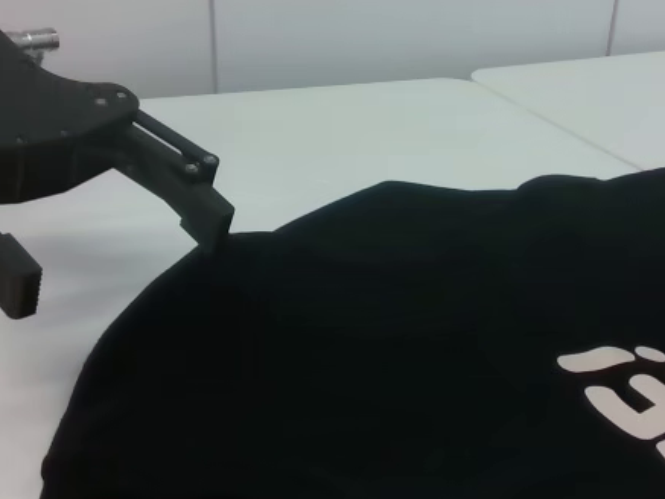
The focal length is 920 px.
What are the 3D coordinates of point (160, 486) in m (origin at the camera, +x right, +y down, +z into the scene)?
(-0.057, 0.079, 0.315)

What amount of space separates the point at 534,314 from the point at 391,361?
0.08 meters

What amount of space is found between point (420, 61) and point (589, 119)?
0.21 metres

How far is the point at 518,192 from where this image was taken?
1.805 feet

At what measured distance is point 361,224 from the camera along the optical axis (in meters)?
0.50

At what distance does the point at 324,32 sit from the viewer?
2.678 feet

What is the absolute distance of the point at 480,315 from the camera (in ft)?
1.38

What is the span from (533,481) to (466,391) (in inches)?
2.18

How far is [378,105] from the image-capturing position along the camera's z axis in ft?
2.39

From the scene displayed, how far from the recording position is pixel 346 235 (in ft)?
1.60

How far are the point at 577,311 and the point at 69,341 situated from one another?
22.9 centimetres

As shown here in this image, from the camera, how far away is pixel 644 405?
36.1 cm

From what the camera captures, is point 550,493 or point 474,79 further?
point 474,79

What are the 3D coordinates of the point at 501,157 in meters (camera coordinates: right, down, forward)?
(0.116, -0.063, 0.627)

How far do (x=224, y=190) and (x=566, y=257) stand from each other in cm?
21.4

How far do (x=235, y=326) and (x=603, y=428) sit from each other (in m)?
0.16

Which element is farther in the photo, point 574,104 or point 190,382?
point 574,104

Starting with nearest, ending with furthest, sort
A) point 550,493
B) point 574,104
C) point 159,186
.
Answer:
1. point 550,493
2. point 159,186
3. point 574,104

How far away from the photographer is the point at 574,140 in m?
0.66

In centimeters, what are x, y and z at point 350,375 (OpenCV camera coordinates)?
(0.7, 5.1, 37.7)

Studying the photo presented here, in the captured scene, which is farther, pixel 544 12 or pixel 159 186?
pixel 544 12

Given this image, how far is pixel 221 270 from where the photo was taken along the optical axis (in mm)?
449

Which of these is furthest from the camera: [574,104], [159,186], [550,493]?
[574,104]
